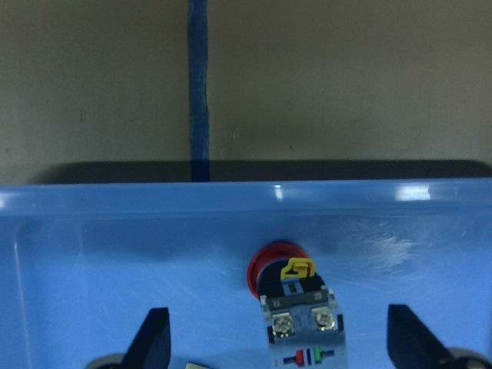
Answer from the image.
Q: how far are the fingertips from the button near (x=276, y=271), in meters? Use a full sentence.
The distance from the fingertips to the button near (x=276, y=271) is 0.018 m.
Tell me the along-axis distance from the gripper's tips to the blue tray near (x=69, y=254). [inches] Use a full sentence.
In the pointing direction, the distance still to close between the jaws and the blue tray near (x=69, y=254) is 1.5 in.
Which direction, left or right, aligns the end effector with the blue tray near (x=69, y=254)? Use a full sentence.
The blue tray near (x=69, y=254) is positioned to the gripper's left.
